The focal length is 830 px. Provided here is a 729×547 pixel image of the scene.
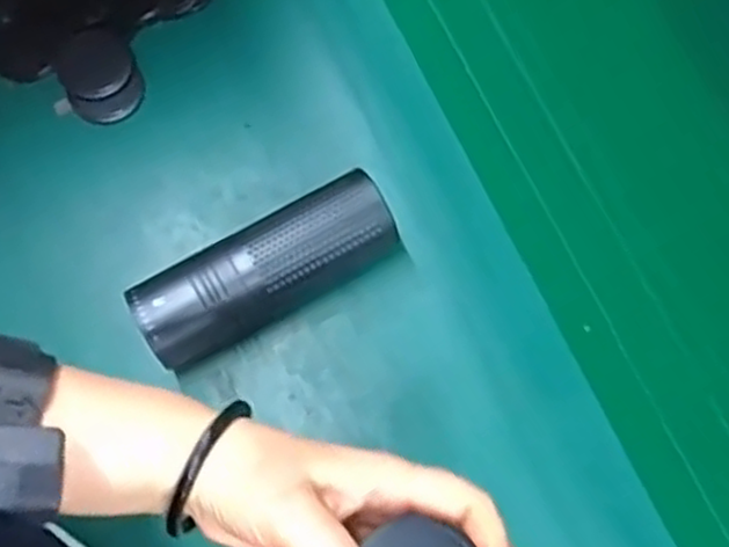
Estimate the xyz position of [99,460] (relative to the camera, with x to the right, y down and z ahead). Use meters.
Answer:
(-0.101, 0.071, 0.316)

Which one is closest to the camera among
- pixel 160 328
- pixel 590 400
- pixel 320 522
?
pixel 320 522

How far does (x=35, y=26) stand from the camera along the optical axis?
0.575 meters

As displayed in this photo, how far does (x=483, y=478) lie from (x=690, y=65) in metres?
0.699

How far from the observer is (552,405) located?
0.546 m

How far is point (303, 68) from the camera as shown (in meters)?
0.603

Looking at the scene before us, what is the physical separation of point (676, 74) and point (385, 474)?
856 millimetres

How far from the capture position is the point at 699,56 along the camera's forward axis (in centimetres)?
101.7

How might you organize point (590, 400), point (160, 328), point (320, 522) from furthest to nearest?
point (590, 400)
point (160, 328)
point (320, 522)

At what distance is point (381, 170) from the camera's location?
1.898 feet

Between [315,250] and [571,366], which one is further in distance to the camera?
[571,366]

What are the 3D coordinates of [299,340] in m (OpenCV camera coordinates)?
(-0.042, 0.043, 0.535)

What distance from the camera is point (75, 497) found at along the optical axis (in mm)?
320

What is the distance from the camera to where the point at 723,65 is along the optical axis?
1.017 metres

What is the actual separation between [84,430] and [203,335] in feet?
0.600

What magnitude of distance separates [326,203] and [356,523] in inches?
8.85

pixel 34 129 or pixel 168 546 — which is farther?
pixel 34 129

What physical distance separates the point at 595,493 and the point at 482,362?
0.109 m

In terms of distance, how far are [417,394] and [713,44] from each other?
711 mm

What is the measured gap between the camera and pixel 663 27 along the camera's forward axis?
3.399 ft

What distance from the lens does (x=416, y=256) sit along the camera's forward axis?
1.805 feet

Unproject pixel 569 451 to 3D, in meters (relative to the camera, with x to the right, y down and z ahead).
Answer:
(0.133, 0.115, 0.539)

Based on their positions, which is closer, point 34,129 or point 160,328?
point 160,328
